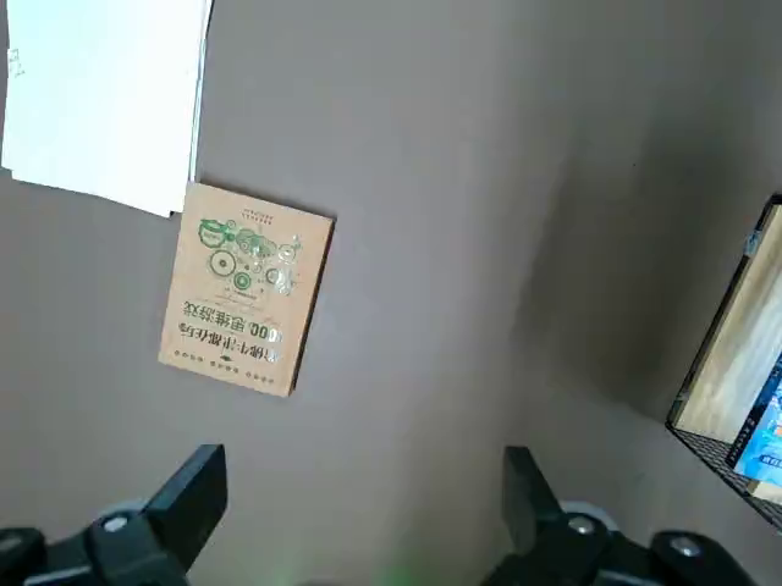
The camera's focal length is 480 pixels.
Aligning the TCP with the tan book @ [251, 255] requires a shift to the left.
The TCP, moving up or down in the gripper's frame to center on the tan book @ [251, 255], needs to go 5.1 centimetres up.
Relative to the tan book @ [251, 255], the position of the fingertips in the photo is lower.
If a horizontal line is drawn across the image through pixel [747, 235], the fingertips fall below it.
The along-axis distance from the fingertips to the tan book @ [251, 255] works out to 40.5 centimetres.
